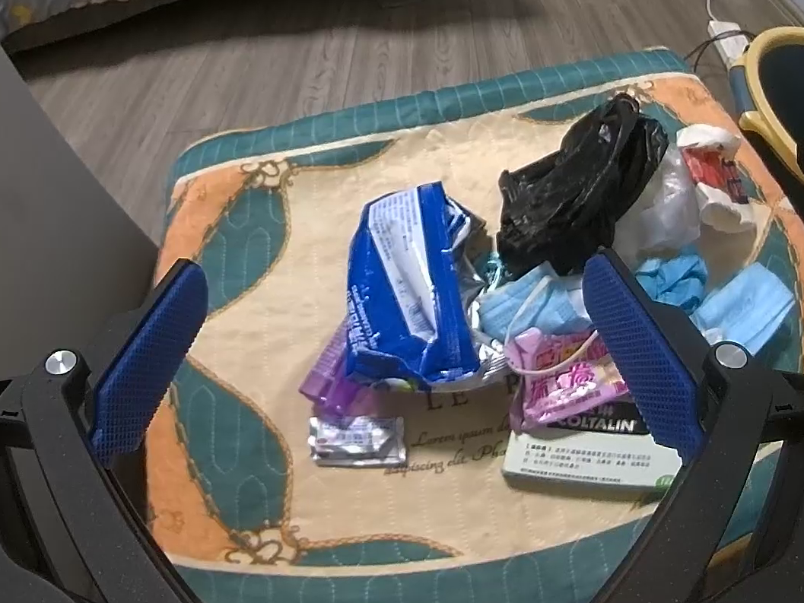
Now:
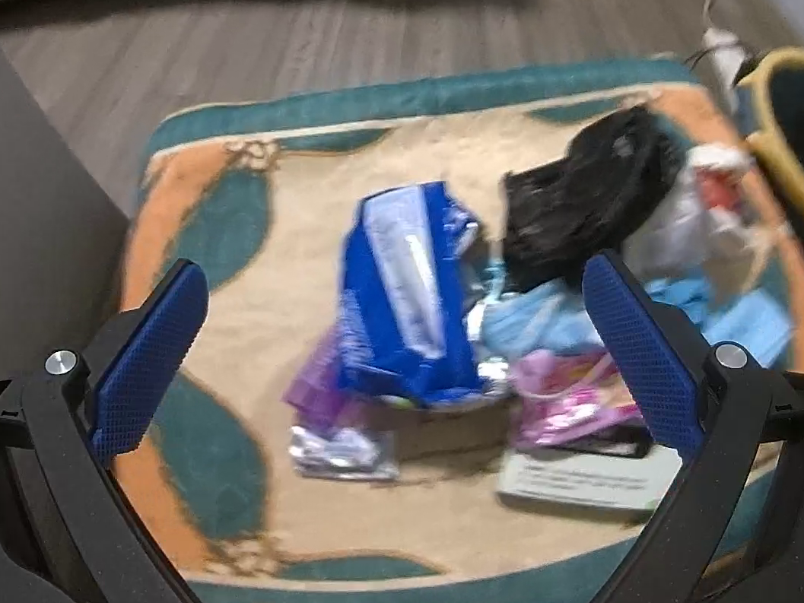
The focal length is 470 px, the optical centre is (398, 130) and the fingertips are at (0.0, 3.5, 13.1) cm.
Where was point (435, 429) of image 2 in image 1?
[443, 414]
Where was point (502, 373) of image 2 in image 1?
[499, 354]
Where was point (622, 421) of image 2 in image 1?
[620, 397]
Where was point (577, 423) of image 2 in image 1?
[576, 400]
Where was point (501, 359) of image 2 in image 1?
[499, 342]
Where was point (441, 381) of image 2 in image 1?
[441, 362]
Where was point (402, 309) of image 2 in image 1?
[406, 301]
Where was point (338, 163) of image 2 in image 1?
[346, 175]
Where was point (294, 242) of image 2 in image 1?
[309, 250]
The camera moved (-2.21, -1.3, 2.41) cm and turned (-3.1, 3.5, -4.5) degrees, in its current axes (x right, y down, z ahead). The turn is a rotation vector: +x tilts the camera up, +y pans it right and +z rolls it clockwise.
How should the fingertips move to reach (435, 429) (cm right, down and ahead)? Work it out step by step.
Same point in image 1: (443, 414)
Lens distortion: too large to triangulate
Depth by eye ≈ 23.1 cm
Right of the camera ≈ 2.2 cm
Down from the camera ≈ 17.3 cm
Offset = (right, down, depth) - fingertips = (2.2, 17.3, 23.1) - (0.0, 3.5, 13.1) = (2.2, 13.8, 10.0) cm
Is that point where the fingertips would close? no
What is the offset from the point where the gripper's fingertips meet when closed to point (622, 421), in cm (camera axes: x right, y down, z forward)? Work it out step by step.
Same point in image 1: (620, 397)
Lens distortion: too large to triangulate
Depth by eye ≈ 19.8 cm
Right of the camera ≈ 12.3 cm
Down from the camera ≈ 15.9 cm
Offset = (right, down, depth) - fingertips = (12.3, 15.9, 19.8) - (0.0, 3.5, 13.1) = (12.3, 12.4, 6.7) cm
Is that point where the fingertips would close? no
